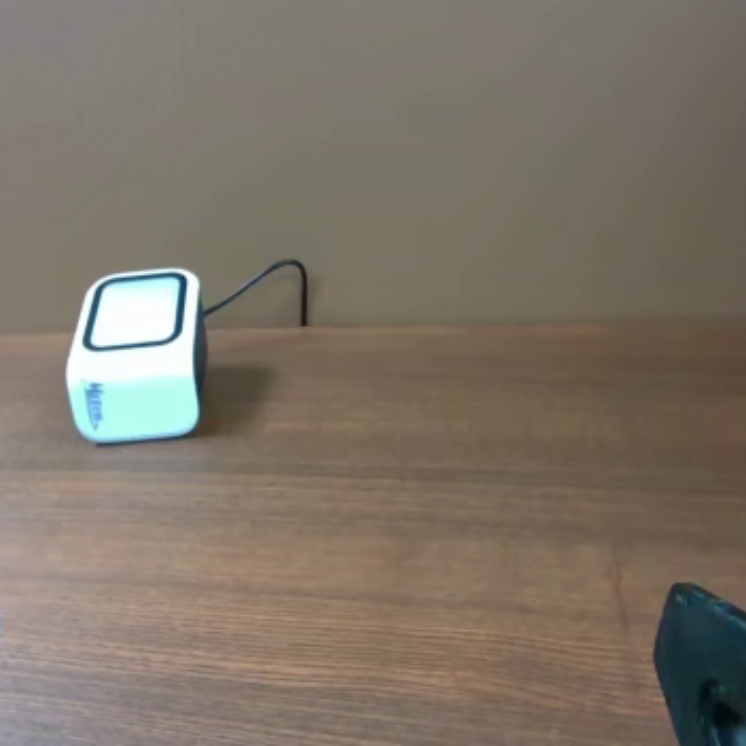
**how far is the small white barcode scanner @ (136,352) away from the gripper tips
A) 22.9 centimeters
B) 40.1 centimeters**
B

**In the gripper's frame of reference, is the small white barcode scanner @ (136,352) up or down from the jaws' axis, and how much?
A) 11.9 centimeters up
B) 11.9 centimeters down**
B

